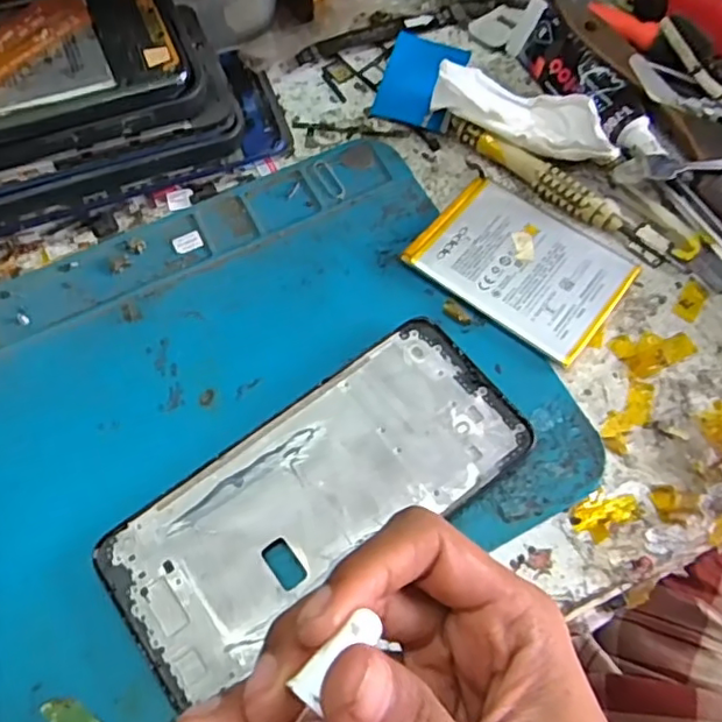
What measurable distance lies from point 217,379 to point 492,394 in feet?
0.373

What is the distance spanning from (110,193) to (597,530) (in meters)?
0.257

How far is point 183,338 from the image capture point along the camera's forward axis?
0.287 meters

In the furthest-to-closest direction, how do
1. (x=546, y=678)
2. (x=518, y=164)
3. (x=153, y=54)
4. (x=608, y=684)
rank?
(x=608, y=684) > (x=518, y=164) > (x=153, y=54) > (x=546, y=678)

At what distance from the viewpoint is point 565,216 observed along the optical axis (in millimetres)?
308

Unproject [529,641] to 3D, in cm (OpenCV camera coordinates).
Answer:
(4.2, 7.1, 16.8)

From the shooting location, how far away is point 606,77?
0.323 m

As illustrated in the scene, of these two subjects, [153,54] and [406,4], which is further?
[406,4]

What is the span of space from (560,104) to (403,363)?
15.6 centimetres

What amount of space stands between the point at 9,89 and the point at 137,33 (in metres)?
0.056

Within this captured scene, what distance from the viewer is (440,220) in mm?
306

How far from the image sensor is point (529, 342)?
27.9cm

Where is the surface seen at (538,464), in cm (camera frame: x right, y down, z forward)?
(6.9, 4.0, 26.0)

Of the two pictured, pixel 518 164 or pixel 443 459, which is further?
pixel 518 164

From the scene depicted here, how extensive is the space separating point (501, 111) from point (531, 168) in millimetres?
30

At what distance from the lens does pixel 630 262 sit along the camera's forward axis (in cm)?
29.6

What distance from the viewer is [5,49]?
0.877 ft

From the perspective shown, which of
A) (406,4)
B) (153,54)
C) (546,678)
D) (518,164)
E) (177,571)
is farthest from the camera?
(406,4)

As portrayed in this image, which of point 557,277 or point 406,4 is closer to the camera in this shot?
point 557,277

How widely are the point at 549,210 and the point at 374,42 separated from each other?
0.456 feet

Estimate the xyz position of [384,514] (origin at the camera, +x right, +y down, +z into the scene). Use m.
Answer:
(0.009, 0.057, 0.246)

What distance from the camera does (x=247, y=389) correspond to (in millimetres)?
276

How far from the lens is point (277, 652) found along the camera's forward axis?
0.476 ft
